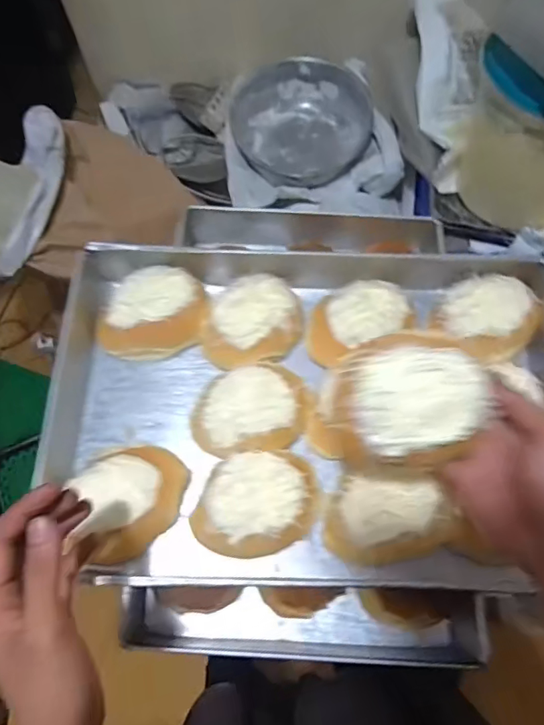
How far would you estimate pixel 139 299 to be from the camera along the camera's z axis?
534mm

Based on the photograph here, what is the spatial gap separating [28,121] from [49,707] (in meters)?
1.080

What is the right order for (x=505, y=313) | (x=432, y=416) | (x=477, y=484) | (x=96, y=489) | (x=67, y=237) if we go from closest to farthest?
(x=432, y=416), (x=477, y=484), (x=96, y=489), (x=505, y=313), (x=67, y=237)

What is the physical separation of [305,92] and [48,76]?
131.6cm

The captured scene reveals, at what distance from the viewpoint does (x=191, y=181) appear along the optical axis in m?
1.133

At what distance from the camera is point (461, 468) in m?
0.381

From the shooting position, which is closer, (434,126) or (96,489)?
(96,489)

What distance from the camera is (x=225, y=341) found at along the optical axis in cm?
52.7

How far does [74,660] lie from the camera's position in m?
0.279

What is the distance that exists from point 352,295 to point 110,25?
1189 mm

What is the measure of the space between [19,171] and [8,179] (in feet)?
0.093

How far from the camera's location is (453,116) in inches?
40.07

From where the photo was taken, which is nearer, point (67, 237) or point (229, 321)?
point (229, 321)

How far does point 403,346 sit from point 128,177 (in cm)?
83.6

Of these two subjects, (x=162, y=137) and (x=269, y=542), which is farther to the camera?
(x=162, y=137)

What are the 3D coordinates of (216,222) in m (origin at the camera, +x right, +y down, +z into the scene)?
(-0.073, -0.183, 0.655)

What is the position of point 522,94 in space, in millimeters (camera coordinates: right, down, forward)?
(371, -396, 738)

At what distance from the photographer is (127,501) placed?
17.73 inches

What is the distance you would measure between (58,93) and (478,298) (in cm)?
210.8

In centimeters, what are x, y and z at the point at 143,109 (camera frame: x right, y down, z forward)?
(-35.1, -68.9, 136.0)

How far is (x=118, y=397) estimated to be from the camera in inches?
21.50

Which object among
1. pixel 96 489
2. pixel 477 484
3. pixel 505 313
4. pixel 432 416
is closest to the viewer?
pixel 432 416

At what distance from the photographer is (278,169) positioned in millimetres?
1156
